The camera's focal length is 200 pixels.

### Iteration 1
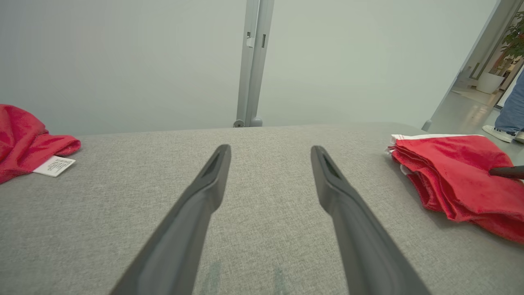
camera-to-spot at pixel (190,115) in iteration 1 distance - 60.5 centimeters

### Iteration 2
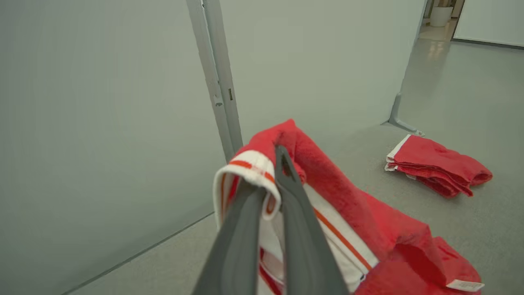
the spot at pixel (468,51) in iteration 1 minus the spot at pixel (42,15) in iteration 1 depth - 52.9 centimeters

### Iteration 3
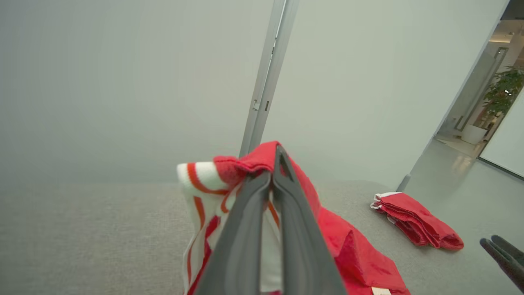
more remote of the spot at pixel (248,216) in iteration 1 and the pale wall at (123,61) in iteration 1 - The pale wall at (123,61) in iteration 1

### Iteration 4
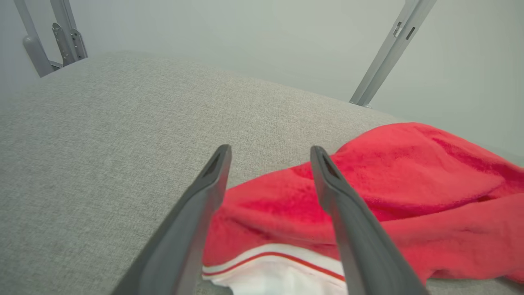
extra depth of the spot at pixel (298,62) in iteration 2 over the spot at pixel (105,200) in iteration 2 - 15.0 centimeters

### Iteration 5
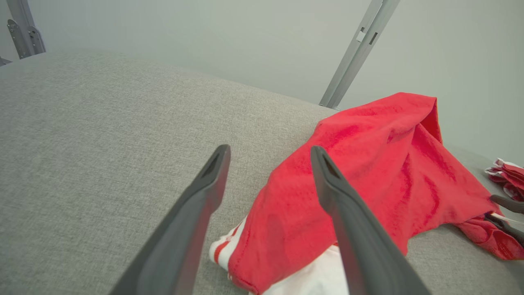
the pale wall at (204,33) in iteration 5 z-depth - 58.9 centimeters
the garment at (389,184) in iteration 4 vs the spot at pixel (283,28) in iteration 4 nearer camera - The garment at (389,184) in iteration 4
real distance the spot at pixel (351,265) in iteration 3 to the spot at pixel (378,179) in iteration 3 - 99.4 centimeters
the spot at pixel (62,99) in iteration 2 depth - 37.5 centimeters
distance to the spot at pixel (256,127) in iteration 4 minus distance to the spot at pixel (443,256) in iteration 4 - 9.7 centimeters
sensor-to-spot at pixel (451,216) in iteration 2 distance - 34.8 centimeters
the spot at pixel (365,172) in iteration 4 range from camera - 19.6 centimeters
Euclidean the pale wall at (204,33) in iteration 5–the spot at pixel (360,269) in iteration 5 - 67.2 centimeters
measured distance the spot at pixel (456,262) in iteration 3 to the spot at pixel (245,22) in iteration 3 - 77.3 centimeters
